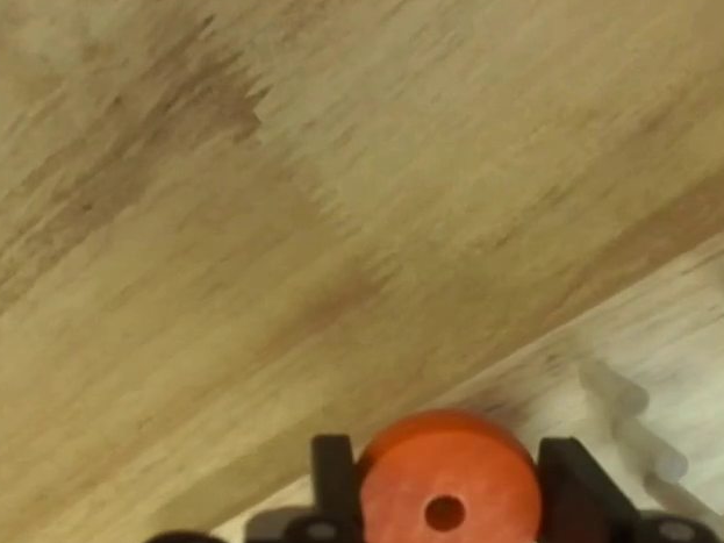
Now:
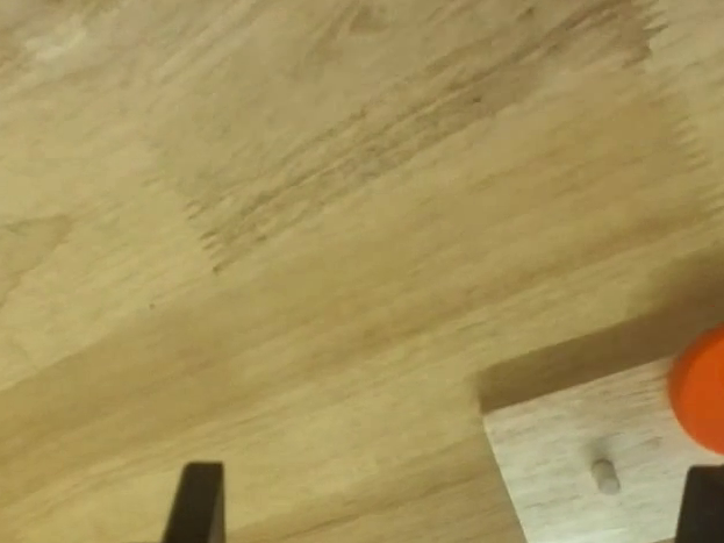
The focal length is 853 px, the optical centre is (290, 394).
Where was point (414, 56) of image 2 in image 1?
[6, 172]
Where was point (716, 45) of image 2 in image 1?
[327, 100]
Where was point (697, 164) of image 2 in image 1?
[348, 232]
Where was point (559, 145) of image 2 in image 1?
[192, 240]
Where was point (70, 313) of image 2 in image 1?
out of view
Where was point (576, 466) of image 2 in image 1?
out of view
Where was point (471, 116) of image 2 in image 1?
[86, 226]
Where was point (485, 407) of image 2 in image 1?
out of view
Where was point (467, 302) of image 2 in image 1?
[142, 438]
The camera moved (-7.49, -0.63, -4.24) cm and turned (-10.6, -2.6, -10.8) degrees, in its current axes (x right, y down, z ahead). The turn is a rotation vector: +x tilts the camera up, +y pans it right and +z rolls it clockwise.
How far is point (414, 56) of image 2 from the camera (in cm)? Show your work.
In image 1: (6, 172)
Lens distortion: small
Without the rotation = (6, 172) rotated by (10.6, 2.6, 10.8) degrees = (93, -52)
Disparity in x = 93 − 414 = -321 px
Pixels from centre = 93 − 290 = -197 px
Depth = (focal length × move right − pixels from centre × move ahead) / disparity = (853 × (-7.49) − (-197) × (-4.24)) / (-321) = (-6388.97 − 835.28) / (-321) = -7224.25 / (-321) = 22.5 cm
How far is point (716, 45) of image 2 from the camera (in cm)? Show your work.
In image 1: (327, 100)
Lens distortion: small
Without the rotation = (327, 100) rotated by (10.6, 2.6, 10.8) degrees = (446, -74)
Disparity in x = 446 − 716 = -270 px
Pixels from centre = 446 − 290 = 156 px
Depth = (focal length × move right − pixels from centre × move ahead) / disparity = (853 × (-7.49) − 156 × (-4.24)) / (-270) = (-6388.97 − (-661.44)) / (-270) = -5727.53 / (-270) = 21.2 cm
